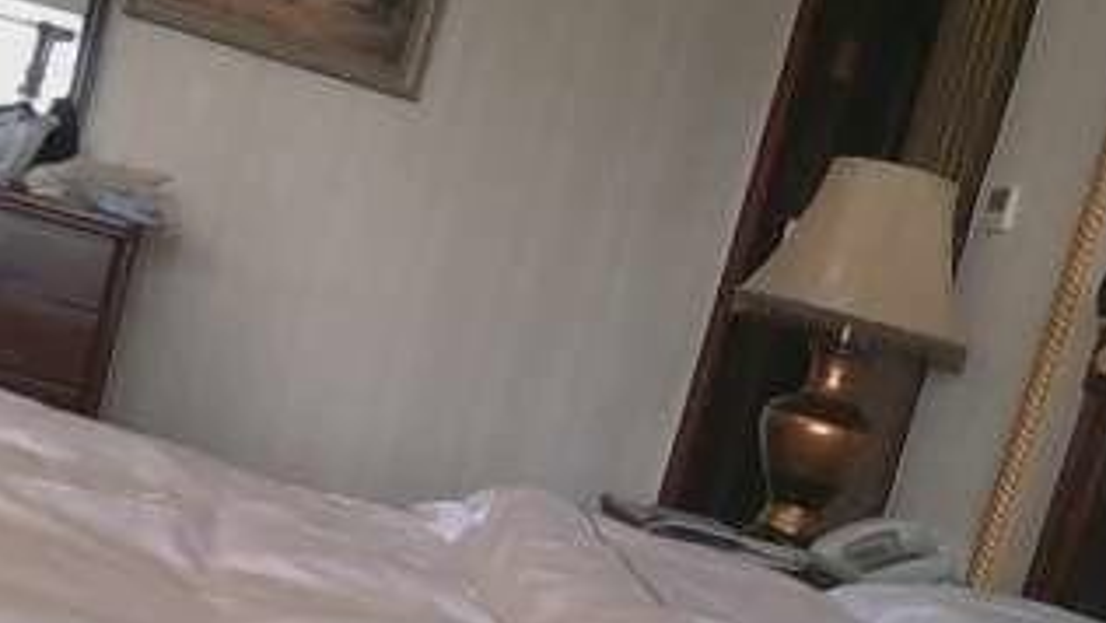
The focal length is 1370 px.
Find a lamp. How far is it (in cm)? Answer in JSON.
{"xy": [855, 274], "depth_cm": 246.7}
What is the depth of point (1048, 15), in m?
2.600
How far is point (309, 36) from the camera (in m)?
3.688
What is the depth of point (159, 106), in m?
3.676
